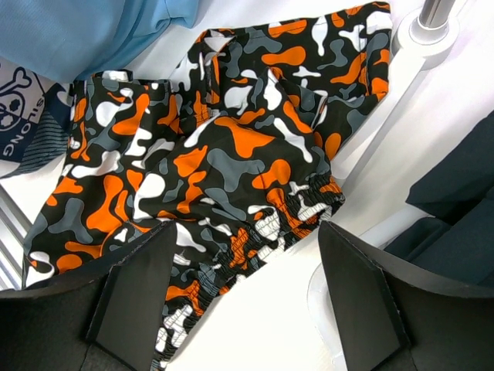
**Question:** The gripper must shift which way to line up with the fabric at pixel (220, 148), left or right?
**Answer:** Left.

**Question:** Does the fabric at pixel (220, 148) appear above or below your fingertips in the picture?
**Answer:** Above.

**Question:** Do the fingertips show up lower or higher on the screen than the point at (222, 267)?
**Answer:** Higher.

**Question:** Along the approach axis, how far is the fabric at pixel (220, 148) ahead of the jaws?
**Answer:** 13.7 centimeters.

